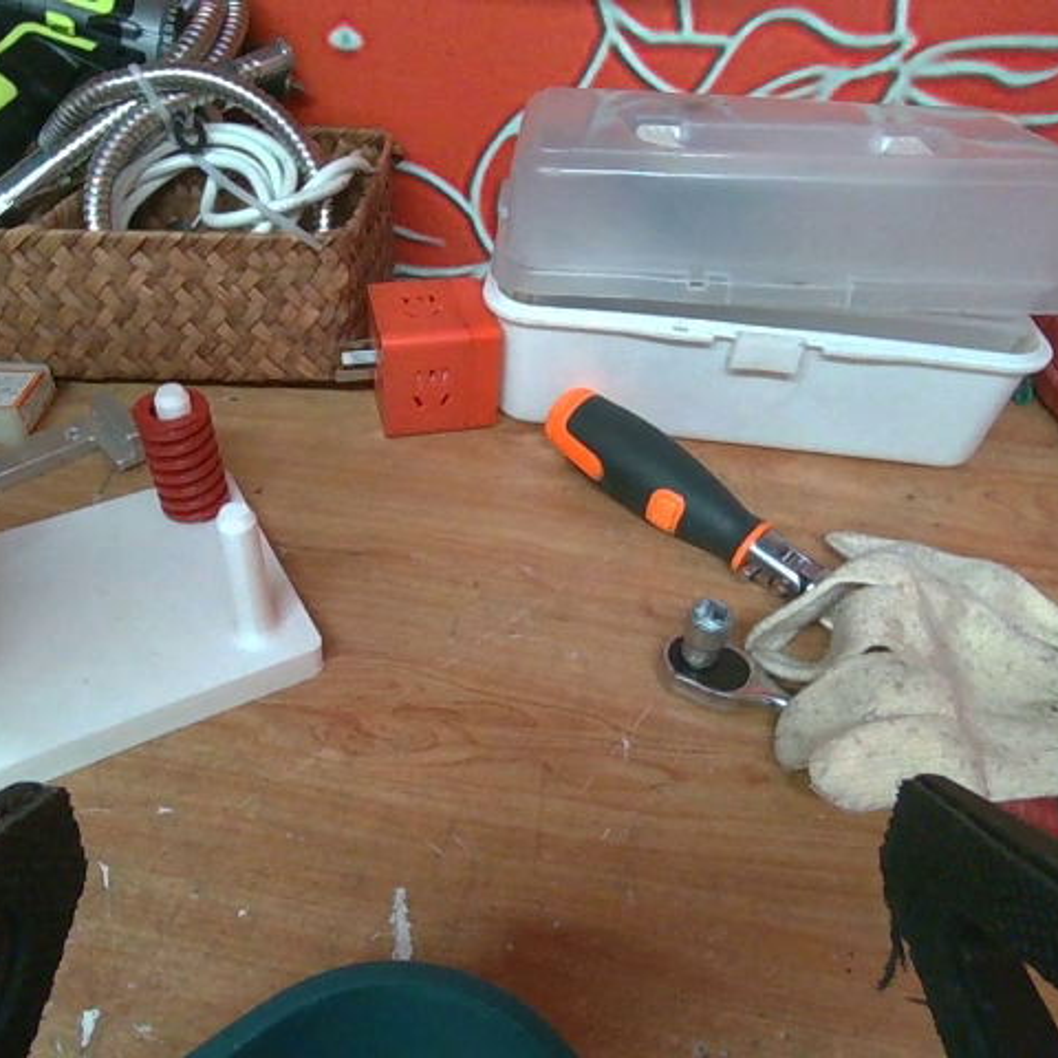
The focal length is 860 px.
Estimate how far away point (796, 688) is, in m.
0.321
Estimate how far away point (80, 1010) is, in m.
0.241
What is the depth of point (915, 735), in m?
0.270
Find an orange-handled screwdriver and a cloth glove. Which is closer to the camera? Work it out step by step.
Orange-handled screwdriver: pixel (609, 441), depth ≈ 39.6 cm
Cloth glove: pixel (953, 673), depth ≈ 30.6 cm
Comparison: 30.6 < 39.6
Closer: cloth glove
